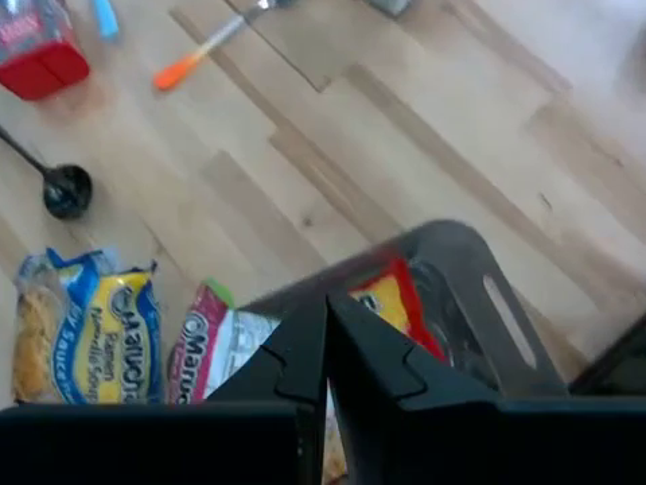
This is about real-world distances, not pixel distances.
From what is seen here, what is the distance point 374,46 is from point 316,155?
104 millimetres

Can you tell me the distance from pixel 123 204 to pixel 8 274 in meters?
0.113

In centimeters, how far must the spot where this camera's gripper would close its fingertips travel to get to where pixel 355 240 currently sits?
22.6

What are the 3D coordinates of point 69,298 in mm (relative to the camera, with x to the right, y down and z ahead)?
(-162, 36, 267)

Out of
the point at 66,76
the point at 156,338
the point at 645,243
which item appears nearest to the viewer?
the point at 156,338

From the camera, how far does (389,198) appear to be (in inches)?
13.30

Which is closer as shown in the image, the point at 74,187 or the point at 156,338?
the point at 156,338

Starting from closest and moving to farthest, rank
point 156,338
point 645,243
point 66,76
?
point 156,338 < point 645,243 < point 66,76

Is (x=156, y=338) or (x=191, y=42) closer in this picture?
(x=156, y=338)

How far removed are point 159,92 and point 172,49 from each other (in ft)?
0.136

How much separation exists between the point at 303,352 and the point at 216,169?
0.298 meters

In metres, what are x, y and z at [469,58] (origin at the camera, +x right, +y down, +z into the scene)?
(0.115, -0.146, 0.354)

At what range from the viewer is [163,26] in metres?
0.373

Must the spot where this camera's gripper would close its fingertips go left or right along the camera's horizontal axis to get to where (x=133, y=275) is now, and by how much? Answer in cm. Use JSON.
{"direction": "left", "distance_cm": 12.6}

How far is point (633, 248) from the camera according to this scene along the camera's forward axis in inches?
12.71

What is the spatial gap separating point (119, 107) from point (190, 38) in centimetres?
8.6

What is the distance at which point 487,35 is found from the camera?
0.356 meters

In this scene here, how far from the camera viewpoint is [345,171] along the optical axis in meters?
0.343

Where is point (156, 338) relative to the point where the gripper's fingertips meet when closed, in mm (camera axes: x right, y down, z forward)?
(-116, 48, 180)

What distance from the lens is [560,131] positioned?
0.340 meters

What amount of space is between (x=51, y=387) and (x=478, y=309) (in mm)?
299

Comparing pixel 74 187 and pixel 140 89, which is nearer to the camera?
pixel 74 187

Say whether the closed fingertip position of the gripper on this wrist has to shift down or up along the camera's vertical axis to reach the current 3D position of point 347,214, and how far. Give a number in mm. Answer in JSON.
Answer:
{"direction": "up", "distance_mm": 39}

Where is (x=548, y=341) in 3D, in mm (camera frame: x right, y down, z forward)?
(156, 69, 315)

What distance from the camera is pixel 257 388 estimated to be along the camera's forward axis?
61 millimetres

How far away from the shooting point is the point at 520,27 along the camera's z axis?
0.356m

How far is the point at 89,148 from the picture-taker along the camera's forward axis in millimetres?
358
